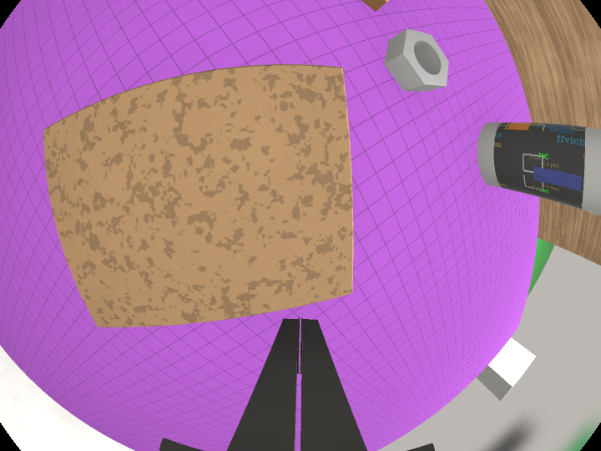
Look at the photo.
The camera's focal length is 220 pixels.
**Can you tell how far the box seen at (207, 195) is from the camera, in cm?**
5.9cm

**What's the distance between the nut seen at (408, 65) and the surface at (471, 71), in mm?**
90mm

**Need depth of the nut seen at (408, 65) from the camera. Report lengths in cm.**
7.9cm

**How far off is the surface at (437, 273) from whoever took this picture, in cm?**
14.2cm

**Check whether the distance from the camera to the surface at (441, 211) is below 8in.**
yes

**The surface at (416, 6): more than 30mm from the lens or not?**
yes

